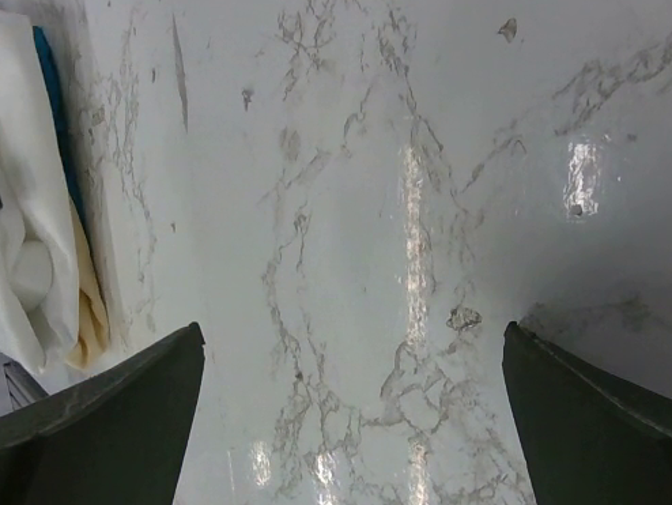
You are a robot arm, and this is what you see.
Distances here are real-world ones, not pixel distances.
The segment joining the spot at (x=310, y=71) and the spot at (x=12, y=164) has a length of 26.0 cm.
The direct distance between the spot at (x=208, y=187) and the spot at (x=30, y=456) works out to 19.7 cm.
The camera's distance to the spot at (x=310, y=71) comes out to 19.1 cm.
